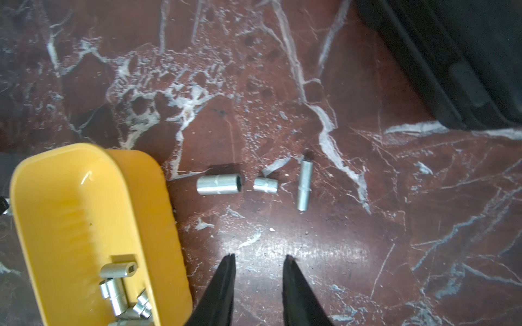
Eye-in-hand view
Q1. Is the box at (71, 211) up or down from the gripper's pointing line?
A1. down

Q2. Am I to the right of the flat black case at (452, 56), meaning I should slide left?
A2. Nope.

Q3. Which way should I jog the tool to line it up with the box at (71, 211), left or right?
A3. left

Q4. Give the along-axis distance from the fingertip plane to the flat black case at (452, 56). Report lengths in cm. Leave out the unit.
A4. 6.3

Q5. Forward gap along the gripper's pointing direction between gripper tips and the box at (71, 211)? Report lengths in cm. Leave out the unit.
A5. 12.6

